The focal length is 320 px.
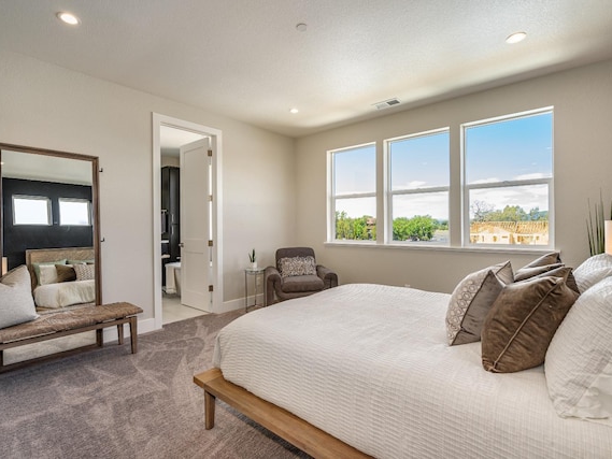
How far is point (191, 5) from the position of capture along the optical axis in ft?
7.26

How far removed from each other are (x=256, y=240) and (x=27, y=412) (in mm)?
3224

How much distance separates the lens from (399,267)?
4.34 m

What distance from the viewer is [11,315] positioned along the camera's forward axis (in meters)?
2.45

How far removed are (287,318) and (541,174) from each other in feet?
10.6

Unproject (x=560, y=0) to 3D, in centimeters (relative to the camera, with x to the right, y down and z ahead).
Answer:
(172, -154, 216)

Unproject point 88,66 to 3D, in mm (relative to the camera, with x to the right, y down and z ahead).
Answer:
(-2061, -1551, 3044)

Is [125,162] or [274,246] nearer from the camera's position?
[125,162]

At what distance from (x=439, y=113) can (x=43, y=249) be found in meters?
4.52

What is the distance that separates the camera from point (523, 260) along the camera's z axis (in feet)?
11.2

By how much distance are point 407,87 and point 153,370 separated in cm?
374

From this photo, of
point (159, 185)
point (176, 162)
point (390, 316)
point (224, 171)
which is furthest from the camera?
point (176, 162)

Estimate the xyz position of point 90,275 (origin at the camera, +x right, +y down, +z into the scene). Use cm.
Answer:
(-218, 47, 325)

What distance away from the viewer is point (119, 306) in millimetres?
3138

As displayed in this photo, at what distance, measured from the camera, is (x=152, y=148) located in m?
3.71

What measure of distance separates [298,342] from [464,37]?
2674 millimetres

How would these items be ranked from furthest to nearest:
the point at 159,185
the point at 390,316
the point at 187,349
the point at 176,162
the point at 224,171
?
1. the point at 176,162
2. the point at 224,171
3. the point at 159,185
4. the point at 187,349
5. the point at 390,316

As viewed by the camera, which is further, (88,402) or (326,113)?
(326,113)

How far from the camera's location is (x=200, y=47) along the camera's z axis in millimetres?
2720

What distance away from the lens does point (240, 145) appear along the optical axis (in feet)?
15.4

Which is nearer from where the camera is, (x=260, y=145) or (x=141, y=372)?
(x=141, y=372)

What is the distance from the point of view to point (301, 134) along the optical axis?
5.39 meters

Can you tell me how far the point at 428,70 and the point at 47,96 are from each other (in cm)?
363
